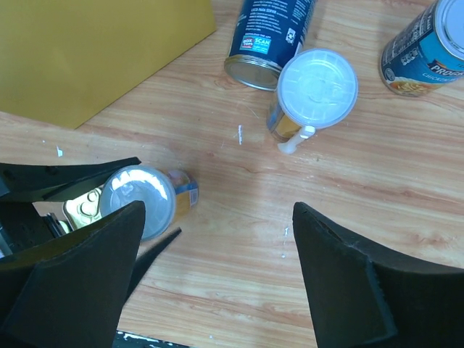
remaining TCP advance to the standing white-lidded can @ 317,87	12.4 centimetres
forward gap from the fingertips along the approach axis to the blue-labelled can @ 272,32	22.0 centimetres
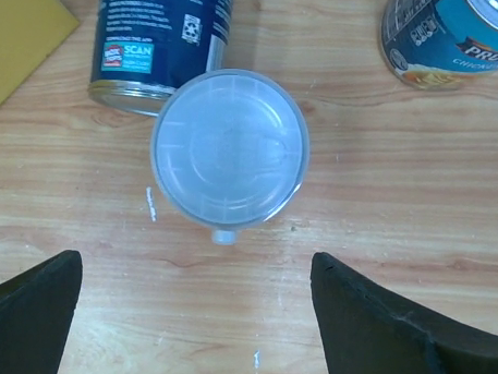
remaining TCP advance to the blue can @ 161,24	14.6 centimetres
